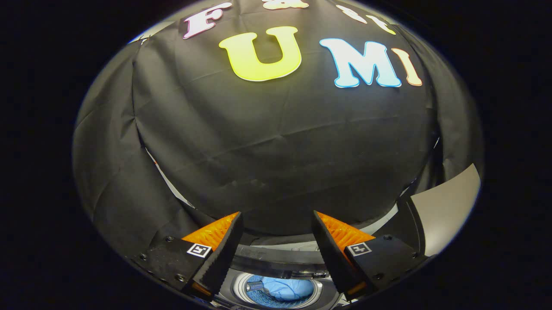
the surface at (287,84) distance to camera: 48.1 cm.
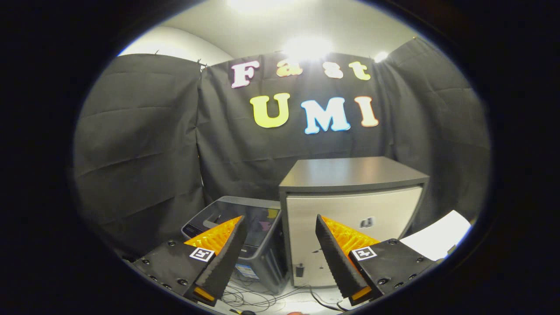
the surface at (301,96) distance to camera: 102.1 cm.
